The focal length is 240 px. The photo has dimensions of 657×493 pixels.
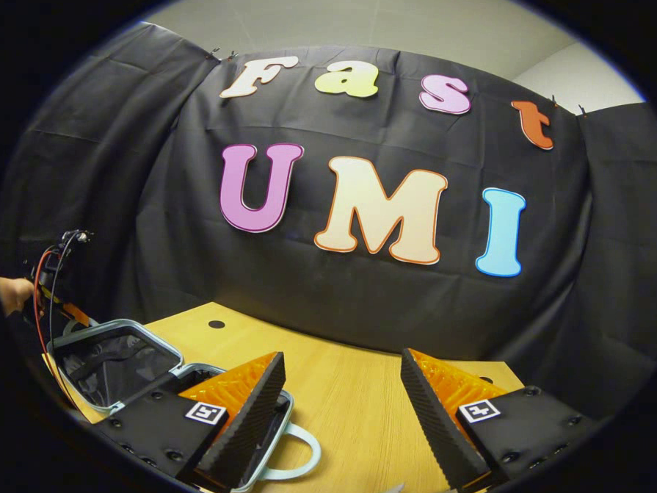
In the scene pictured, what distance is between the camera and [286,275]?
28.46 inches

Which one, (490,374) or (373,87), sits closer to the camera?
(490,374)

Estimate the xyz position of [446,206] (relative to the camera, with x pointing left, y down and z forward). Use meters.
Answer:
(-0.359, -0.140, 0.647)

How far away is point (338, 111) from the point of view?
68.5 cm

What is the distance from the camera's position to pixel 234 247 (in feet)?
2.455

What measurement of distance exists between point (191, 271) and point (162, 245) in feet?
0.630

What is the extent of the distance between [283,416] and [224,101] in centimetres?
116.7

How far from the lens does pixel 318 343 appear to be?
0.692 m

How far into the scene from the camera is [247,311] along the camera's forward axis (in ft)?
2.604

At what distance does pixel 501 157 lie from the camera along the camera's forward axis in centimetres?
60.3

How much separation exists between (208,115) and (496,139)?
1.126 m

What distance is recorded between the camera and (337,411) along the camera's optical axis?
0.394 metres

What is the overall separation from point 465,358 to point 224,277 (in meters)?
0.922

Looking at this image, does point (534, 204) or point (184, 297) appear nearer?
point (534, 204)

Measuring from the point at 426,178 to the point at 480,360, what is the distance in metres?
0.754

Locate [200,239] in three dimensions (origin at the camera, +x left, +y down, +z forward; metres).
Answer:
(0.468, -0.029, 0.773)

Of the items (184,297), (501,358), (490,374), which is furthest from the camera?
(184,297)

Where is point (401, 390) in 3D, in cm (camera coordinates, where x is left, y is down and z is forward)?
(-18.3, 42.4, 48.3)

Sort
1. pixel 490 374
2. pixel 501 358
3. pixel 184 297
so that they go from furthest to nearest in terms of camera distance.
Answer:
pixel 184 297 > pixel 501 358 > pixel 490 374

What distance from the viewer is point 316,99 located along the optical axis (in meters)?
0.694

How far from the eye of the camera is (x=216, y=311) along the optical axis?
0.757 meters

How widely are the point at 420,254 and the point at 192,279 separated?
0.830 m

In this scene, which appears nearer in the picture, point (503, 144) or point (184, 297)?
point (503, 144)
